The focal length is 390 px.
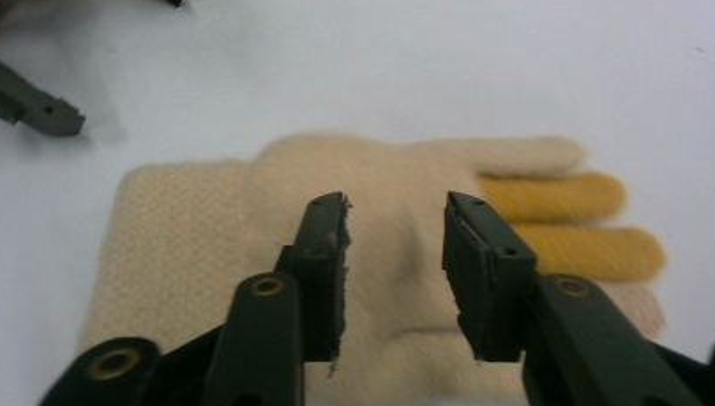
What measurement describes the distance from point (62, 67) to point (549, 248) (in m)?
0.24

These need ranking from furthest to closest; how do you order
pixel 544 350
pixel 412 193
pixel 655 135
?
pixel 655 135 > pixel 412 193 > pixel 544 350

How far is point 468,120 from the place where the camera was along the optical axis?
0.18 metres

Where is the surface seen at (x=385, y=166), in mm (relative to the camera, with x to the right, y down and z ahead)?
(12, -15, 158)

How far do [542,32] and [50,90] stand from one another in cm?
25.6

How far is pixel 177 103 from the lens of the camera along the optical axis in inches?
7.31

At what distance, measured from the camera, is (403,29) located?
20.9 centimetres

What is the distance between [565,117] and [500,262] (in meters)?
0.14

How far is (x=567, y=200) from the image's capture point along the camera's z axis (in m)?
0.15

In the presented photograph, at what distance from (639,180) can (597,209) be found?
0.03m

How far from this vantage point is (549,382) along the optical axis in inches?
2.46

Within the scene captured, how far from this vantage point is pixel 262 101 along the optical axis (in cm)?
18.6

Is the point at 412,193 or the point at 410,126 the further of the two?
the point at 410,126

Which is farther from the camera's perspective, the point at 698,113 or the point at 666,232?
the point at 698,113

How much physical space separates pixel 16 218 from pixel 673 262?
10.41 inches

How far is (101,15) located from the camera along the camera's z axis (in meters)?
0.21

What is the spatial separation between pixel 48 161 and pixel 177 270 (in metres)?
0.09

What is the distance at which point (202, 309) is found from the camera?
12.7 centimetres

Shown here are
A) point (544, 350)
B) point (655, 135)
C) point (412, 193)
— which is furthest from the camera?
point (655, 135)

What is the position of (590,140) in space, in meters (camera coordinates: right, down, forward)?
(0.108, -0.029, 0.174)

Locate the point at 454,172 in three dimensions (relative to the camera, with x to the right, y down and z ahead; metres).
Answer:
(0.040, -0.013, 0.159)

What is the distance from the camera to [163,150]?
6.82 inches

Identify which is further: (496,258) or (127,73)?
(127,73)
